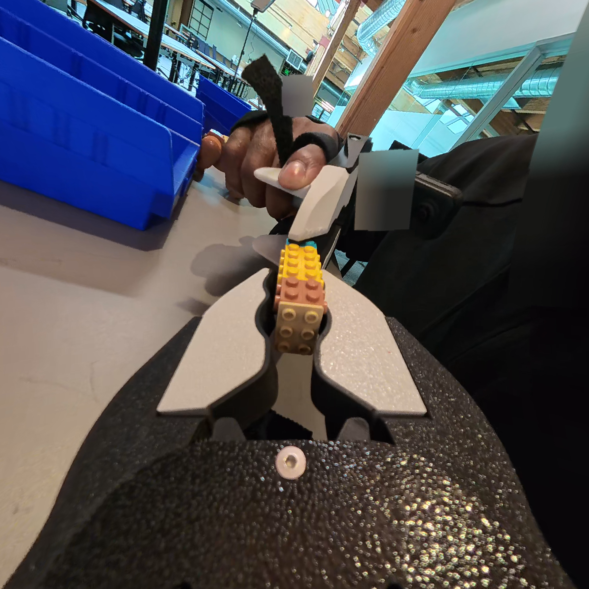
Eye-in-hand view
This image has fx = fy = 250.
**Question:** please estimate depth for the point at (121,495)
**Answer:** around 0.044 m

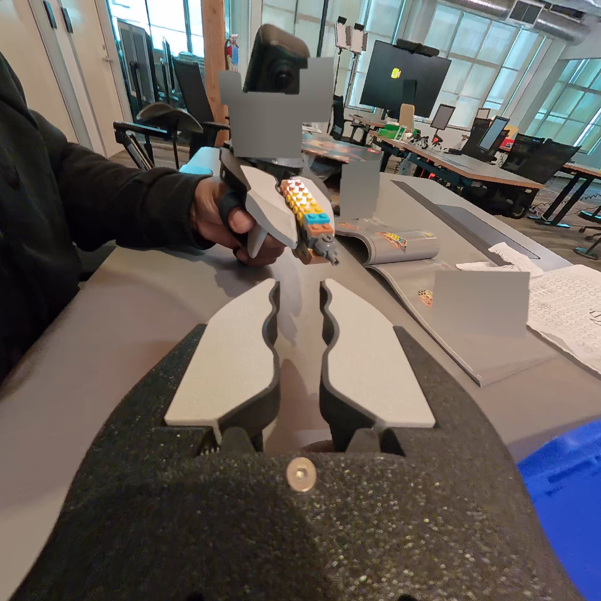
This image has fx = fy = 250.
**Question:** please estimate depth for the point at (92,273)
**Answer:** around 0.286 m

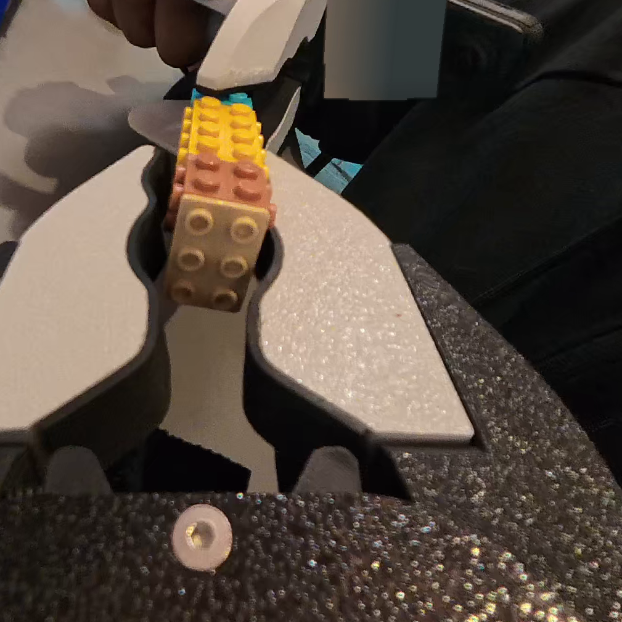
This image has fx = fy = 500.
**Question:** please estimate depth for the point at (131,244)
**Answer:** around 0.087 m

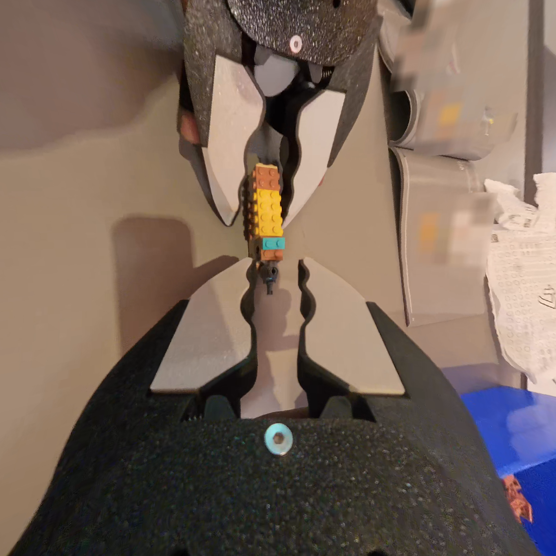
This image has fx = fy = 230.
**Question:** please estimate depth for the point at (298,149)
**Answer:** around 0.146 m

